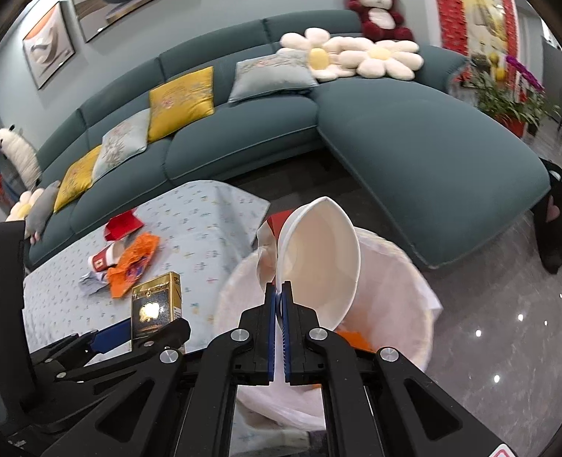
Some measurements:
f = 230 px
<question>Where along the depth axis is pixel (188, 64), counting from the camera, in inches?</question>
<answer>42.4 in.</answer>
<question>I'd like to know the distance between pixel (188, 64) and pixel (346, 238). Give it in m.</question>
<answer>1.528 m.</answer>
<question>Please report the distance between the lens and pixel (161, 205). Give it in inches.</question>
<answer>19.8 in.</answer>
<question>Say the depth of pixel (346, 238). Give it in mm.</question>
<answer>151 mm.</answer>
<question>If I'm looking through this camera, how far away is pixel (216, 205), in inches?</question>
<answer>17.7 in.</answer>
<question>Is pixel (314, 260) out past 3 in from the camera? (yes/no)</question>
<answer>Yes.</answer>
